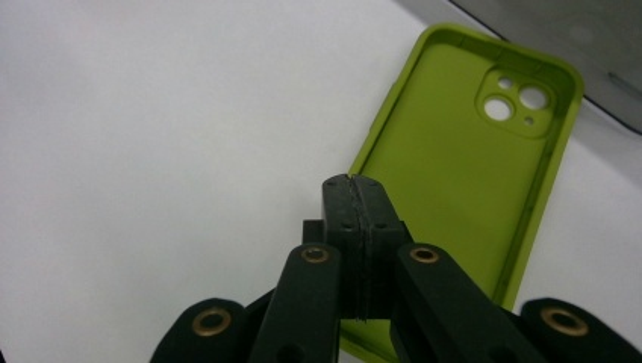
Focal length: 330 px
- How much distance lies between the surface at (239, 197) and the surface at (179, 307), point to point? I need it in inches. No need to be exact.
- 2 in
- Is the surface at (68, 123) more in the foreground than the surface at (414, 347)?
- No
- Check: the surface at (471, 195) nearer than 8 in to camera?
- Yes
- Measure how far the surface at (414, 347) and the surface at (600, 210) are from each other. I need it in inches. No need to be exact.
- 5 in
